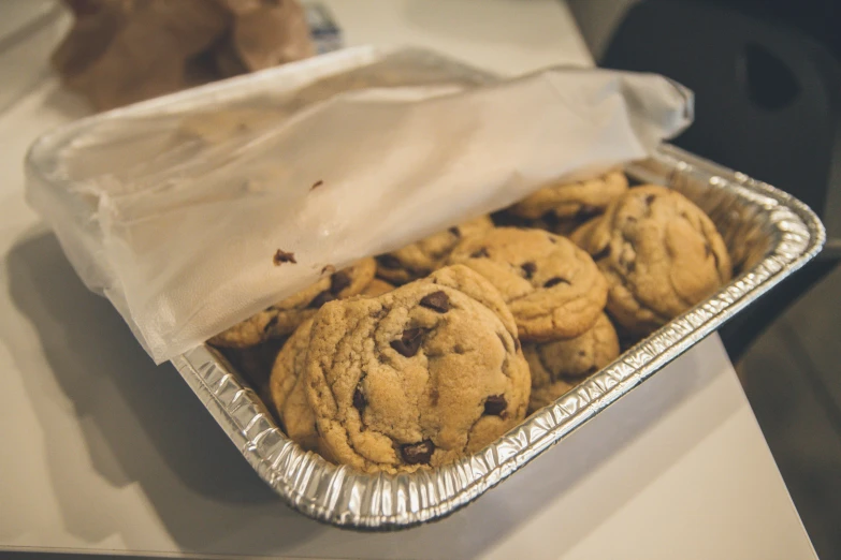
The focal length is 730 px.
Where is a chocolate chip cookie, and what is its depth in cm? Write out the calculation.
Location: (416, 373)
Edge pixels: (315, 410), (517, 339)
Apparent span = √((517 - 315)² + (410 - 339)²) = 214 px
Actual span ≈ 7.8 cm
Distance from the camera = focal length · actual span / apparent span = 730 · 7.8 / 214 = 26.6 cm
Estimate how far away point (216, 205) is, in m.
0.34
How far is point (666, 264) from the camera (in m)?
0.33
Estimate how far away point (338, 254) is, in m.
0.32
